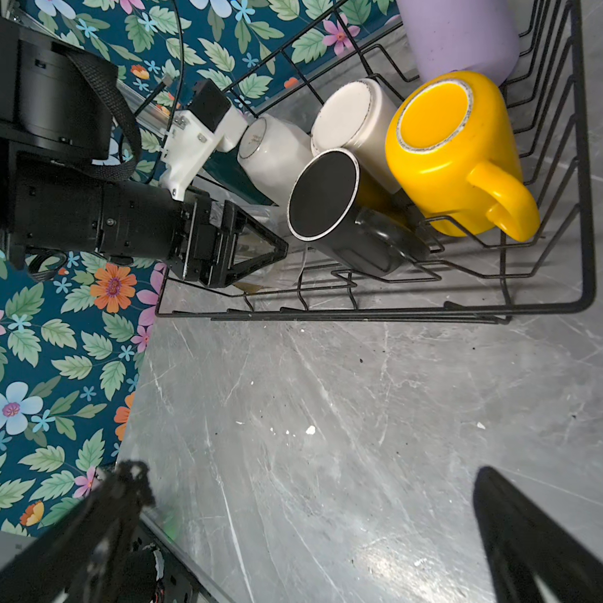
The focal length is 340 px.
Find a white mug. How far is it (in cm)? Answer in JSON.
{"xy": [274, 158], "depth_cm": 34.7}
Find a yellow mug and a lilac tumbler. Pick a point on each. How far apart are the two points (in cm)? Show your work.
Yellow mug: pixel (451, 149), depth ≈ 21.4 cm
Lilac tumbler: pixel (462, 34), depth ≈ 27.3 cm
Difference in the image plane ≈ 11.5 cm
Depth difference = 27.3 - 21.4 = 5.9 cm
Total distance = sqrt(difference in the image plane^2 + depth difference^2) = sqrt(11.5^2 + 5.9^2) = 12.9 cm
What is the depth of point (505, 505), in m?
0.075
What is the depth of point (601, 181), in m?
0.259
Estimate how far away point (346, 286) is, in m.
0.371
